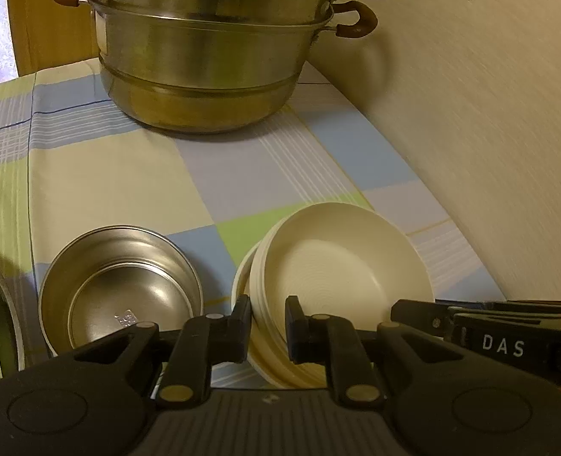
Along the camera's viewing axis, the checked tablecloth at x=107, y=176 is 285 millimetres out.
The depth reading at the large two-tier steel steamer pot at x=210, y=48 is 245 millimetres.
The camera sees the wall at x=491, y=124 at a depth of 313 millimetres.
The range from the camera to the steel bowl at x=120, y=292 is 228 millimetres.
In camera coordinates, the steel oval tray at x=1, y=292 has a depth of 165 millimetres.
